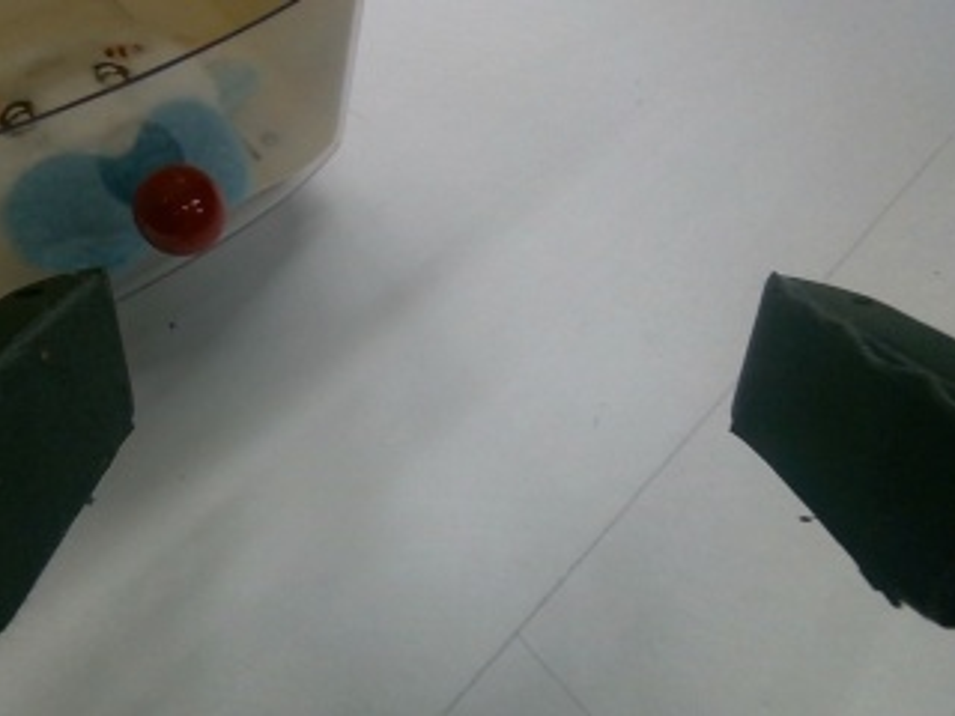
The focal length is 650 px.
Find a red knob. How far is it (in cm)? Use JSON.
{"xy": [177, 210], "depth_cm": 12.1}
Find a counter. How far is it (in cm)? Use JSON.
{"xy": [502, 299], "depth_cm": 19.5}
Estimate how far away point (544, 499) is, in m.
0.171
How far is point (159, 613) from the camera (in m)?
0.146
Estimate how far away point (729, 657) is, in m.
0.162
